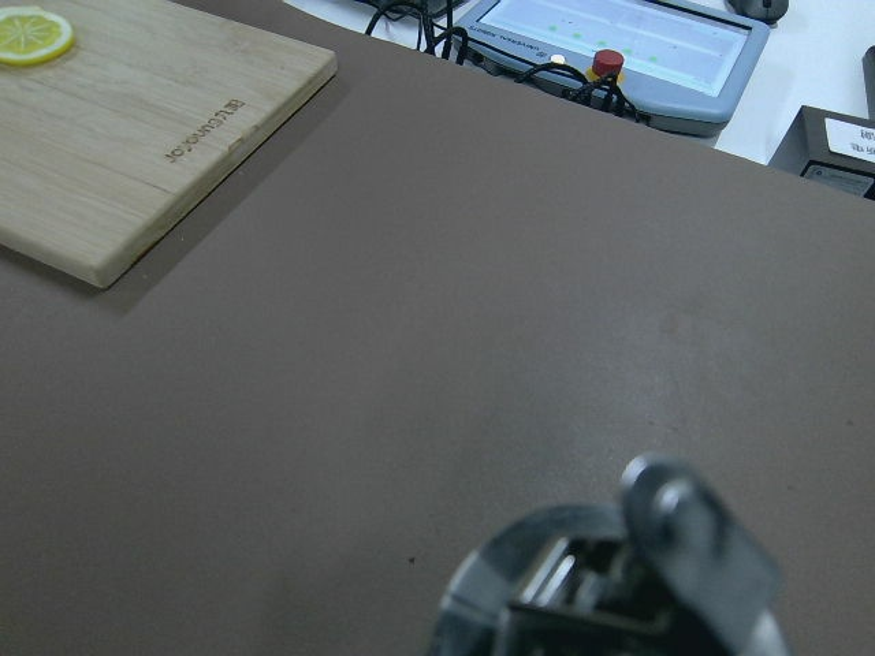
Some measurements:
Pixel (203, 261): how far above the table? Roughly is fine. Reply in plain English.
Measured up from the table, pixel (203, 261) is at 0 cm.
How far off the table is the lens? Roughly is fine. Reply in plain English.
The camera is 26 cm above the table.
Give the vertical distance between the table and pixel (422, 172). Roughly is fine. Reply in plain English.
Relative to the table, the height of pixel (422, 172) is 0 cm.
